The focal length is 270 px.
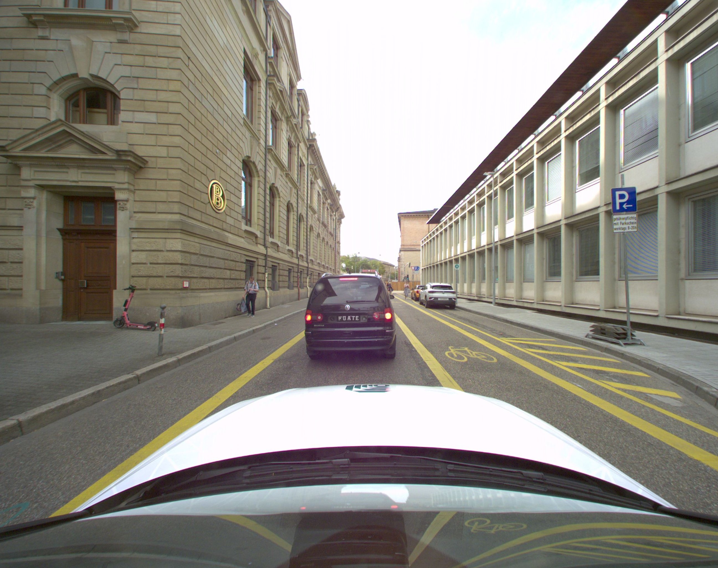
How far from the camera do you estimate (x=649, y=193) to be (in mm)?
8022

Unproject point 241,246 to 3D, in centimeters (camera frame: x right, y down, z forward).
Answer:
(-554, -158, 1211)

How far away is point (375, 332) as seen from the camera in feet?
15.8

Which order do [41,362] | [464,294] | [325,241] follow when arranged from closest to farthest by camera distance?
[41,362] < [464,294] < [325,241]

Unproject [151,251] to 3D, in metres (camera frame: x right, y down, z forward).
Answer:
(-6.53, -0.92, 8.23)

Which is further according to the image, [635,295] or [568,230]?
[568,230]

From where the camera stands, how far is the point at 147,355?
212 inches

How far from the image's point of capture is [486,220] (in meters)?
19.5

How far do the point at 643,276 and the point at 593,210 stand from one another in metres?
2.94

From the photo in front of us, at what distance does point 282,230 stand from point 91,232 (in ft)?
35.1

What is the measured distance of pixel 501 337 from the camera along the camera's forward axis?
25.7 ft

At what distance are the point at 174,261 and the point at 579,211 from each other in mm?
15226

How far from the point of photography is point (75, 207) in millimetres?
8683

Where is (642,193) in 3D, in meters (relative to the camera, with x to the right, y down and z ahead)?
(8.53, -2.68, 8.23)

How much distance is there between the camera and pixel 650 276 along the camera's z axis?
27.2ft

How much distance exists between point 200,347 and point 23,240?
7103mm

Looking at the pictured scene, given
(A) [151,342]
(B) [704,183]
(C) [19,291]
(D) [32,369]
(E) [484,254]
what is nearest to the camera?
(D) [32,369]

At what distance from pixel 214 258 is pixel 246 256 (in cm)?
282

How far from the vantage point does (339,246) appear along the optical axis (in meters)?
50.9

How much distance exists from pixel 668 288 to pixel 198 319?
564 inches

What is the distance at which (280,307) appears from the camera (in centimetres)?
1617

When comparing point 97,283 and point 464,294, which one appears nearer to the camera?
point 97,283

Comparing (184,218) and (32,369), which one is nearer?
(32,369)
